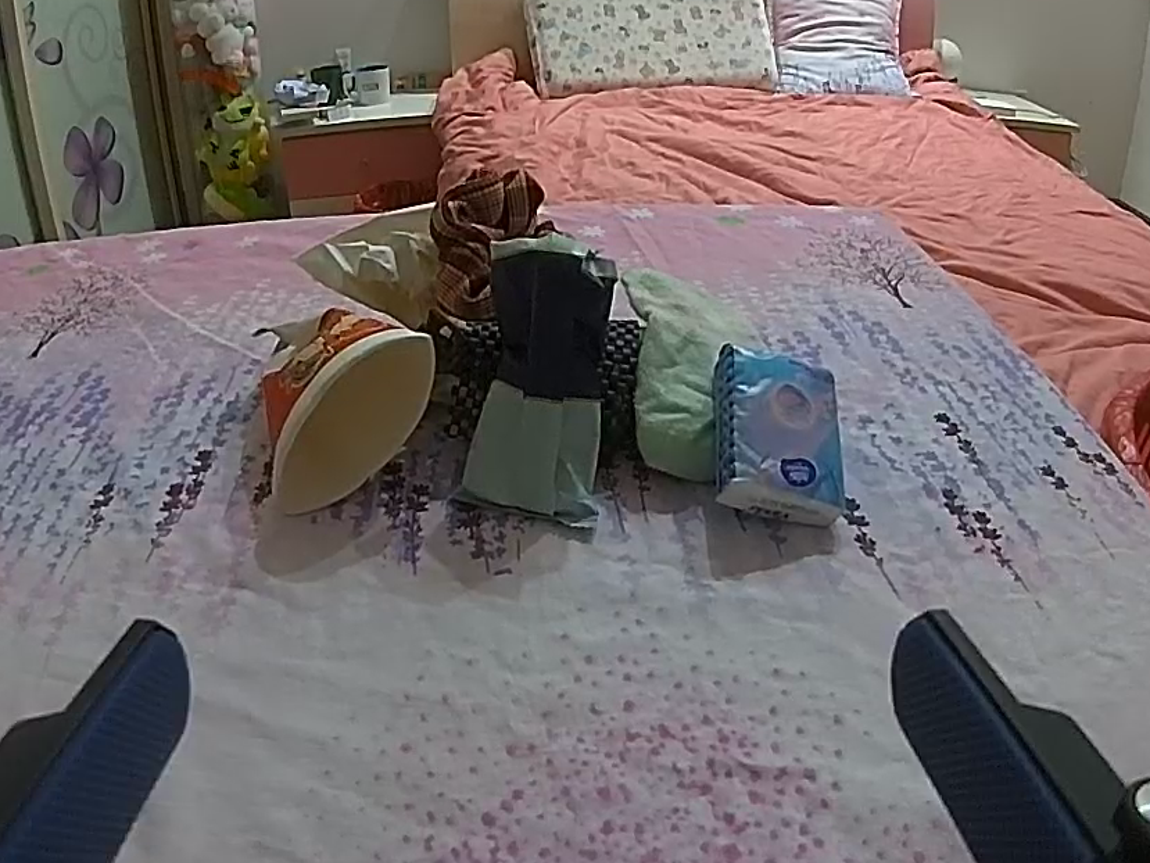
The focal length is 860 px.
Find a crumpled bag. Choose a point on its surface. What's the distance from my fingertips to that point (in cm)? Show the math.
Where the fingertips would meet: at (541, 619), depth ≈ 13.1 cm
Crumpled bag: at (372, 267), depth ≈ 41.1 cm
Ahead = object depth - fingertip depth = 41.1 - 13.1 = 28.0 cm
Right of the fingertips ≈ -8.3 cm
Down from the fingertips ≈ -9.8 cm
Total distance = √(ahead² + right² + down²) = √(28.0² + (-8.3)² + (-9.8)²) = 30.8 cm
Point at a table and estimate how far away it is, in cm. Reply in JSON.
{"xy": [482, 808], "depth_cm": 22.6}
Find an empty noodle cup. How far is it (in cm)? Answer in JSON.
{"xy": [350, 412], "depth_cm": 33.1}
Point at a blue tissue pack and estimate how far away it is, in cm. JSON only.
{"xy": [778, 436], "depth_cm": 32.8}
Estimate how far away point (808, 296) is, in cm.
50.9
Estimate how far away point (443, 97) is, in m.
2.014
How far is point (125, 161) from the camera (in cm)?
201.2
